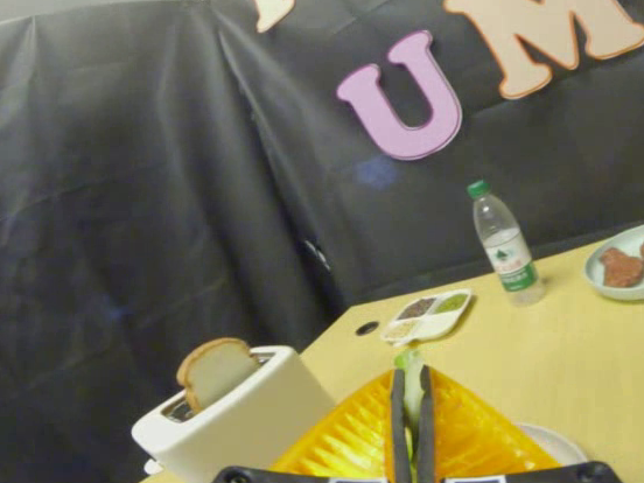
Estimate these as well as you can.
Compute the depth of the point at x=589, y=111 in camera coordinates. Answer in meters. Round it.
0.61
What's the z-distance of the point at x=637, y=265 from the camera (meters)? Round it.
0.42
how far between the point at x=146, y=4 and the point at x=525, y=349
Answer in meters. Round it.
1.65
Checking: how far is the point at x=190, y=63 from my camera right now (meters)? Round it.
1.11
what depth is the point at x=208, y=91 at
Answer in meters. Round it.
1.12
What is the Euclidean distance between the point at x=208, y=91 and the point at x=637, y=265 (meters)? Round it.
1.25
If you measured straight from the point at x=190, y=63 to the point at x=589, y=111 with a ruler, what would you get (meters)? Round it.
1.18
What distance is the point at x=482, y=126 from the camera at (meters)? Round it.
0.78
